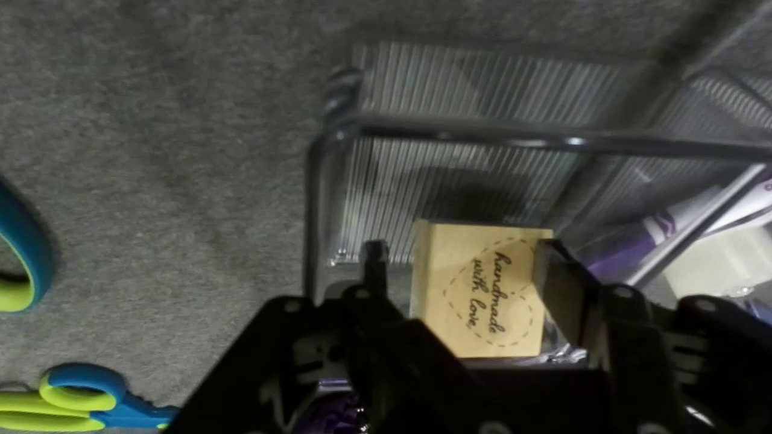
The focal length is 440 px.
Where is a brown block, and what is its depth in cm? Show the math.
Pixel: (483, 290)
Opposite edges: (475, 358), (483, 226)
Apparent size = √((483 − 475)² + (358 − 226)²) = 132 px
Real size ≈ 4.8 cm
Depth = focal length × real size / apparent size = 440 × 4.8 / 132 = 16.0 cm
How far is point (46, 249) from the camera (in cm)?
17.8
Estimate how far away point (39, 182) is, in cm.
15.5
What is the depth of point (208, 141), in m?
0.148
